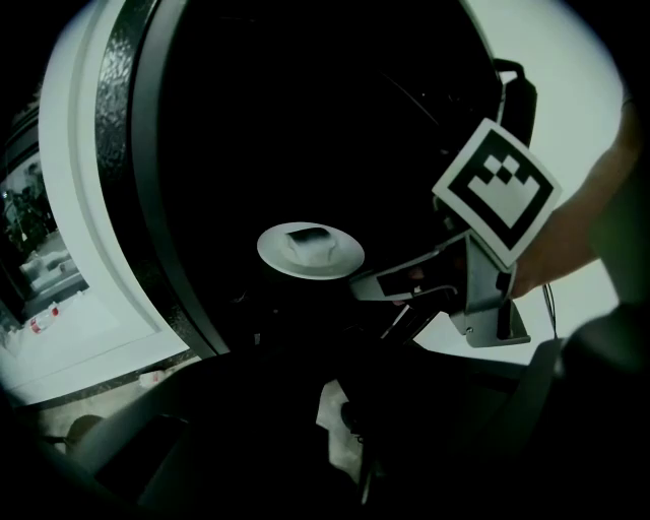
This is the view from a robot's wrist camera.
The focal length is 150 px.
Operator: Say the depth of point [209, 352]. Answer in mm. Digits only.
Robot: 110
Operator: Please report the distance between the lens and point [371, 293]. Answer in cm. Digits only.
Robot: 14
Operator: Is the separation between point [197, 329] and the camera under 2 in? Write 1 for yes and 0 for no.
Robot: 0
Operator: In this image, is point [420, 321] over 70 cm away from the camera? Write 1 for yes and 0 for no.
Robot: 0
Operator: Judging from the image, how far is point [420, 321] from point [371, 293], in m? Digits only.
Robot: 0.25
